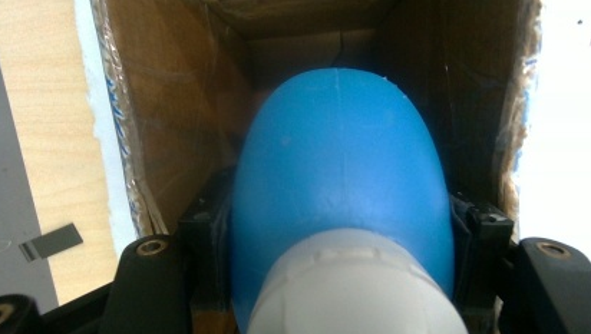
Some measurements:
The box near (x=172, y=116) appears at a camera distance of 103 mm.
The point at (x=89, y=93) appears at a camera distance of 255 mm.
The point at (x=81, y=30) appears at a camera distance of 243 mm.
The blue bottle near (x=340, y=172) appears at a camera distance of 74 mm.
